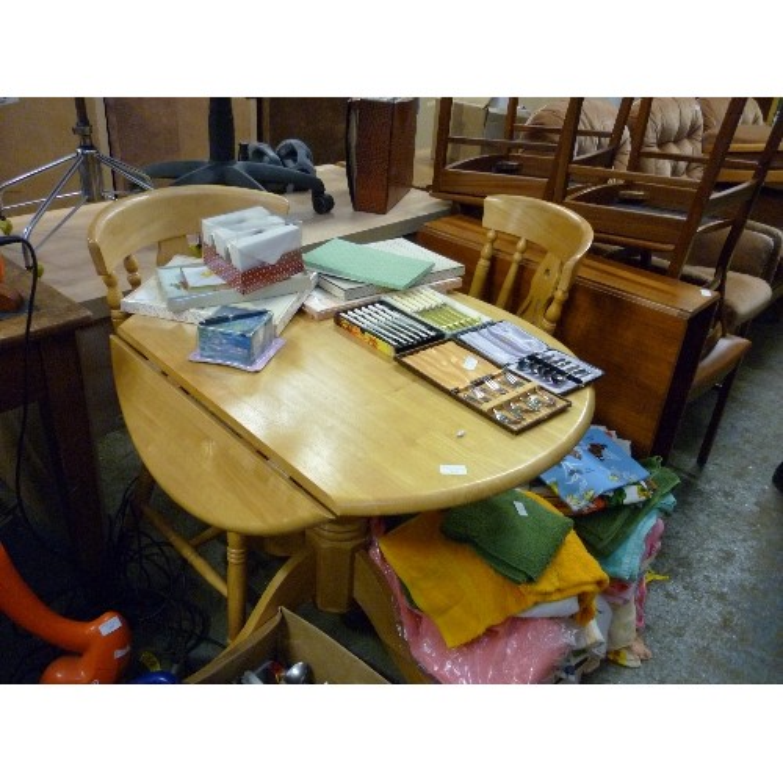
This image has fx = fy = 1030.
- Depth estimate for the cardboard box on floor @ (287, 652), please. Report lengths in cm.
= 190.5
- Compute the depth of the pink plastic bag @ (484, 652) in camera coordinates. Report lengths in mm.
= 1974
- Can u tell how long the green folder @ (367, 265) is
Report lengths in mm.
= 253
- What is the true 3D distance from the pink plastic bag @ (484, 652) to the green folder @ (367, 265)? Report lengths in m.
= 0.801
